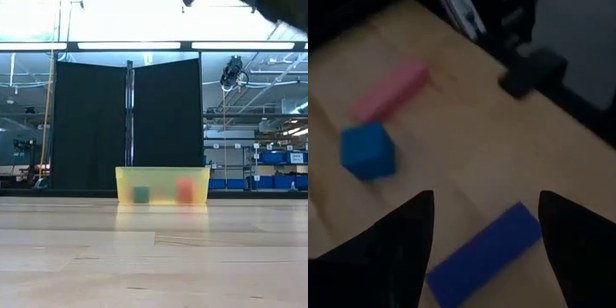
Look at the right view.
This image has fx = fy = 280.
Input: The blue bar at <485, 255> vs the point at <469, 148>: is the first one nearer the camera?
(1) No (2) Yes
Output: 2
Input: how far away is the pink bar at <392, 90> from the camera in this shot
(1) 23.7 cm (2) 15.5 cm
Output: 1
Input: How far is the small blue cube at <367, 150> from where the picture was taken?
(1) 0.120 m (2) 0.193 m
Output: 2
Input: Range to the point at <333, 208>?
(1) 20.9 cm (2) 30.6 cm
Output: 1
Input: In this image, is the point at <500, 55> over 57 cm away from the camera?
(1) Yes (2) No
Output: 2
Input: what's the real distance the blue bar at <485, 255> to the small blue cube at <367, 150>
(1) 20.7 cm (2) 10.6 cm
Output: 2
